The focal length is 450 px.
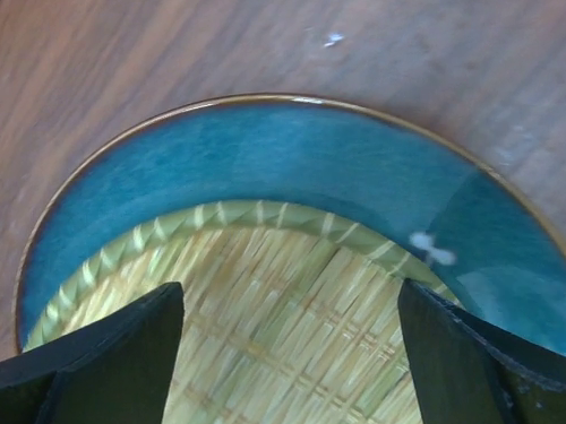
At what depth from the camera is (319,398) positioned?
0.162 m

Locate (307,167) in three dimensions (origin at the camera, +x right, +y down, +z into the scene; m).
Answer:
(0.007, -0.013, 0.134)

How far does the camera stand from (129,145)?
14.2 centimetres

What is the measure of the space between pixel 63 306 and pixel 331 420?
10.5 centimetres

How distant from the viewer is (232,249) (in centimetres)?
15.0

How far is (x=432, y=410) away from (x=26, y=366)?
93 mm

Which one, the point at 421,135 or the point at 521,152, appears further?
the point at 521,152

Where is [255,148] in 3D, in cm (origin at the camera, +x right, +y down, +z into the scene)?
(-0.8, -1.9, 13.5)

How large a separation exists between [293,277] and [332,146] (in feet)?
0.155

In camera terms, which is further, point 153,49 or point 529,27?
point 153,49

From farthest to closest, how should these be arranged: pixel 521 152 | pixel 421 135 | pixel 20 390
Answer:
pixel 521 152
pixel 421 135
pixel 20 390

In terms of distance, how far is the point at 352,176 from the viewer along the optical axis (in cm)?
13.1

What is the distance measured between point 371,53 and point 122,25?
0.294ft

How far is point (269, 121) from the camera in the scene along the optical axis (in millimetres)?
130

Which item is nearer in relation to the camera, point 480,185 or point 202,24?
point 480,185

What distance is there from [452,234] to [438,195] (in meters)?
0.013

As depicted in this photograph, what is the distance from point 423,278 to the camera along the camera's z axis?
13.8 cm

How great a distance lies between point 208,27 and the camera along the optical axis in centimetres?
15.8

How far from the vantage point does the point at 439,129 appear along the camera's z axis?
150 mm

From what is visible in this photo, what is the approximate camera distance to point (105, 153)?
0.144m

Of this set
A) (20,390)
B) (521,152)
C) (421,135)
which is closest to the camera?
(20,390)

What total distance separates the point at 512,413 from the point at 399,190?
0.071 m

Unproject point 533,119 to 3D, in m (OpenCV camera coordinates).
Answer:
(0.082, -0.030, 0.144)
